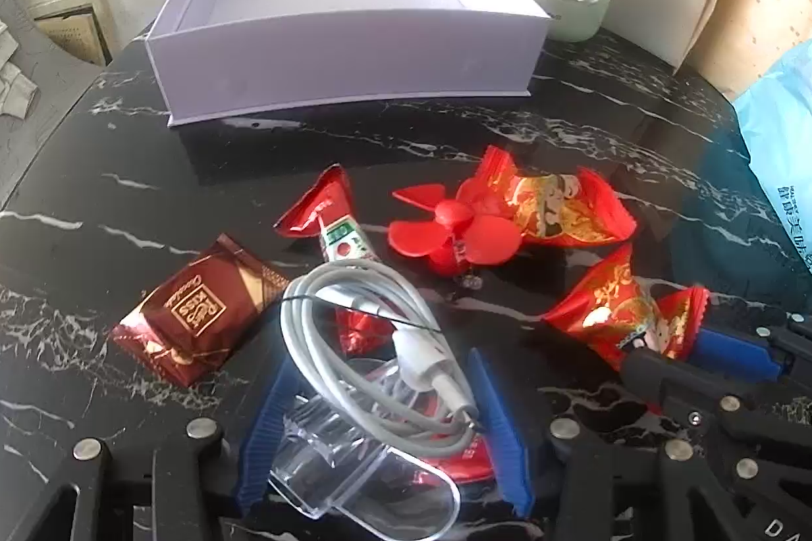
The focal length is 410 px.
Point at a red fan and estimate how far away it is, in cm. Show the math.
Pixel: (472, 231)
Endpoints: (388, 235), (513, 222)
Apparent size = sqrt((513 - 388)^2 + (235 - 222)^2) = 126 px
Real size ≈ 4.7 cm
Distance from the camera = focal length * real size / apparent size = 410 * 4.7 / 126 = 15.3 cm
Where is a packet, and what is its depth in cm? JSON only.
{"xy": [323, 213], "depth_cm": 15.9}
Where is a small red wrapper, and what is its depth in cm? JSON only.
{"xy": [187, 326], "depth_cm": 13.7}
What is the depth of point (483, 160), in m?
0.188
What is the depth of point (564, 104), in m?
0.242
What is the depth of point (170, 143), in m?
0.202
